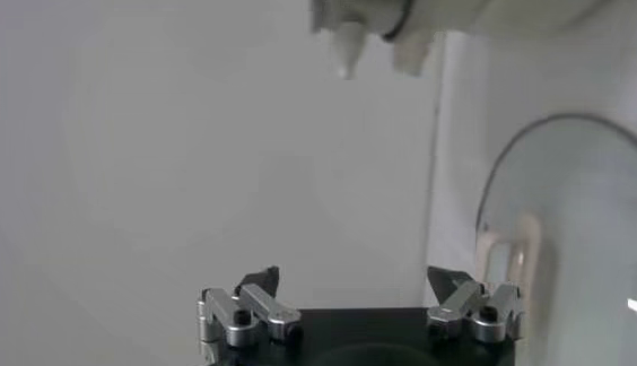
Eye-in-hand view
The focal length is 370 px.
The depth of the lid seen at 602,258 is 263 millimetres.
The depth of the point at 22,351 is 688 millimetres.
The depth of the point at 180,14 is 588 millimetres.
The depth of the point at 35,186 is 632 millimetres.
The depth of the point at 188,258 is 664 millimetres.
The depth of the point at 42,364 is 695 millimetres.
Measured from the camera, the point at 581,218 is 285 millimetres away.
